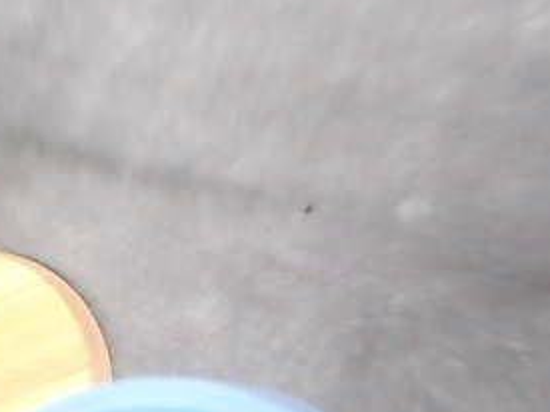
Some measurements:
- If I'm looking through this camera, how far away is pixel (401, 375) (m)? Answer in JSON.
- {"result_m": 0.325}
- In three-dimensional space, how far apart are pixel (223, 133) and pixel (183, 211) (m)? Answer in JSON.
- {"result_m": 0.038}
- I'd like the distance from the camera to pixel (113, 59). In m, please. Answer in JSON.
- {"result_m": 0.421}
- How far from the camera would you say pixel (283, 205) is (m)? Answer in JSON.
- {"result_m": 0.367}
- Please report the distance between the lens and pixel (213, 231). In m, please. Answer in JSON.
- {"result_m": 0.369}
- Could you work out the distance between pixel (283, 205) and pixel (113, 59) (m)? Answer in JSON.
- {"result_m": 0.117}
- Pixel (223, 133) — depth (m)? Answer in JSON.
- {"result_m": 0.389}
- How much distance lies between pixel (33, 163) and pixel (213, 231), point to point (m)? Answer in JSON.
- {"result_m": 0.097}
